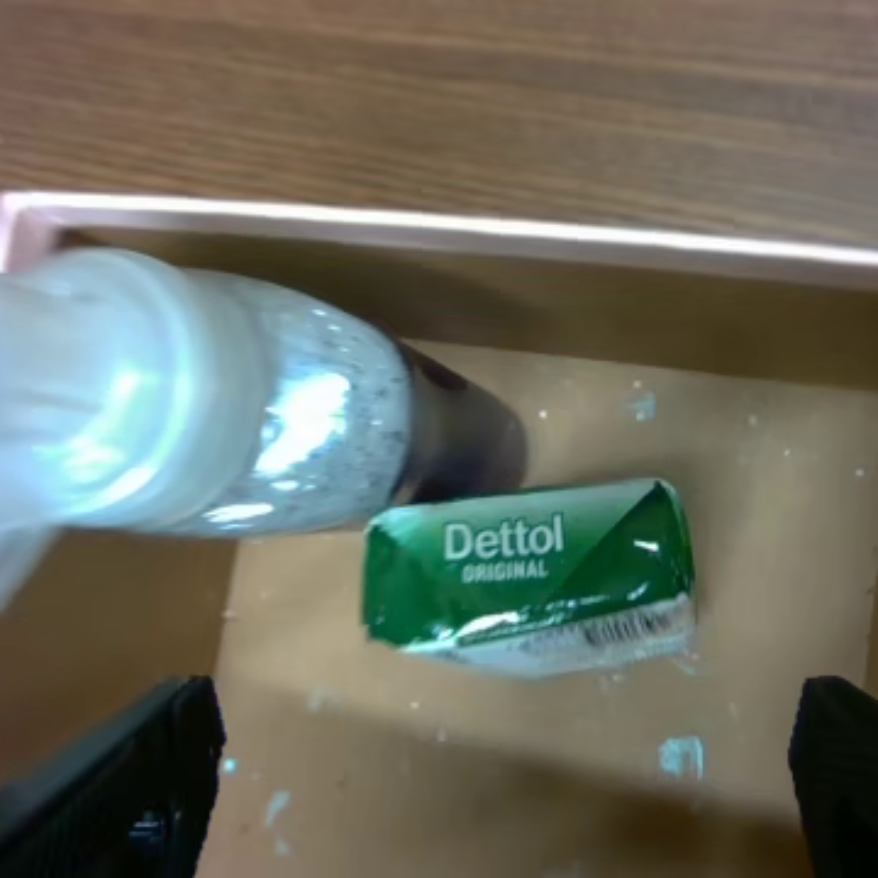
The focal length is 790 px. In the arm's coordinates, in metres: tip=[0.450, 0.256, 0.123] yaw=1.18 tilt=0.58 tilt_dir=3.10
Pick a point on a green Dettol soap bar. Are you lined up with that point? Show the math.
Green Dettol soap bar: pixel (530, 584)
Where the gripper would land: (552, 661)
Offset right in the picture: about -0.003 m
Offset up in the picture: about 0.014 m
Picture right, in the arm's axes = (cos(yaw), sin(yaw)) = (cos(1.18), sin(1.18)) = (0.381, 0.925)
Picture up, in the arm's axes = (-sin(yaw), cos(yaw)) = (-0.925, 0.381)
Move = offset right * picture right + offset up * picture up = -0.003 * (0.381, 0.925) + 0.014 * (-0.925, 0.381) = (-0.014, 0.003) m
Target = tip + move = (0.450, 0.256) + (-0.014, 0.003) = (0.436, 0.259) m
Length of the move = sqrt((-0.014)^2 + 0.003^2) = 0.014 m
Lined up (within 0.02 m)? 0.014 < 0.02, so yes
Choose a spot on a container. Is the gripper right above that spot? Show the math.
Container: pixel (859, 547)
Where the gripper would land: (552, 661)
Offset right in the picture: about 0.069 m
Offset up in the picture: about 0.019 m
Picture right, in the arm's axes = (cos(yaw), sin(yaw)) = (cos(1.18), sin(1.18)) = (0.381, 0.925)
Picture up, in the arm's axes = (-sin(yaw), cos(yaw)) = (-0.925, 0.381)
Move = offset right * picture right + offset up * picture up = 0.069 * (0.381, 0.925) + 0.019 * (-0.925, 0.381) = (0.009, 0.071) m
Target = tip + move = (0.450, 0.256) + (0.009, 0.071) = (0.459, 0.327) m
Length of the move = sqrt(0.009^2 + 0.071^2) = 0.072 m
Lined up (within 0.02 m)? 0.072 >= 0.02, so no
